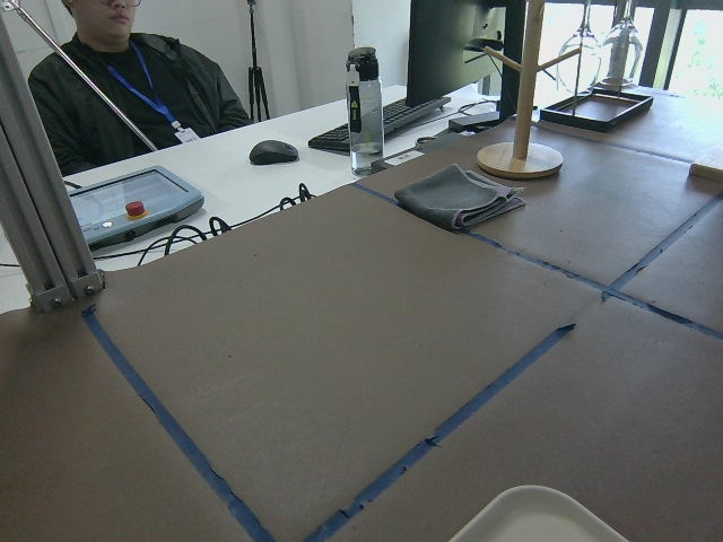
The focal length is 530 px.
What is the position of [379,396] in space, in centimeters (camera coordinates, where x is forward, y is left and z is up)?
(41.6, -1.3, -9.7)

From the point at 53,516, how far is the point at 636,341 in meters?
0.46

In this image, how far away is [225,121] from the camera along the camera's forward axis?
158.7 centimetres

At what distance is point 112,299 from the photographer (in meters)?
0.55

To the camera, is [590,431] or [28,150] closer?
[590,431]

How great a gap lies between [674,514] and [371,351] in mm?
245

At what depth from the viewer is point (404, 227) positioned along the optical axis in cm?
65.4

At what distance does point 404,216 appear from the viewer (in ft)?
2.23

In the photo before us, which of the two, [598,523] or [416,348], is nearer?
[598,523]

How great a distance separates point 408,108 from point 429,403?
3.595ft

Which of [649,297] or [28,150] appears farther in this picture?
[649,297]

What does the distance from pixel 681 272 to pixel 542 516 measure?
343mm

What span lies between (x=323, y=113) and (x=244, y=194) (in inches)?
21.68

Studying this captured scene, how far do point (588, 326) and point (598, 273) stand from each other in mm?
94

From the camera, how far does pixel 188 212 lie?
36.06 inches

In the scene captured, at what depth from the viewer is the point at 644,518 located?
319 mm

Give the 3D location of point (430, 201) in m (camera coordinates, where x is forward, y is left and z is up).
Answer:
(0.677, -0.089, 0.094)

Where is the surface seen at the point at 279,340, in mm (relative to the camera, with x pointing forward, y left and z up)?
(480, 75, -61)

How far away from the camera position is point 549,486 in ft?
1.12

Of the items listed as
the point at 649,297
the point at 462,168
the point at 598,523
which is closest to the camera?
the point at 598,523

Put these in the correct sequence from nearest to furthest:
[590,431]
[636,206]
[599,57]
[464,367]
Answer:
[590,431]
[464,367]
[636,206]
[599,57]

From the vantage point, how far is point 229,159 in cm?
117.8

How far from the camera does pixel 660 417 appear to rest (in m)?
0.38
